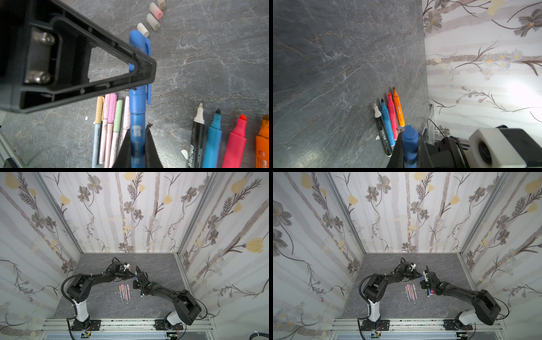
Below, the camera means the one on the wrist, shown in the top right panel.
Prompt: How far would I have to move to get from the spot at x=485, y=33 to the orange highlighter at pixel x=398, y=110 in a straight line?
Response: 54.3 cm

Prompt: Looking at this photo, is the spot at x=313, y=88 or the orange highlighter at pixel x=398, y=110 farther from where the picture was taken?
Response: The orange highlighter at pixel x=398, y=110

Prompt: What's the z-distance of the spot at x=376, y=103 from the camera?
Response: 20.1 cm

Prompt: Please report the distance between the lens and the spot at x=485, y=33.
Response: 46.3 cm

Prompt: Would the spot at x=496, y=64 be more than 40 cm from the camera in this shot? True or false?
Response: True

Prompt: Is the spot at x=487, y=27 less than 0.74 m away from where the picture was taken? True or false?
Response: True

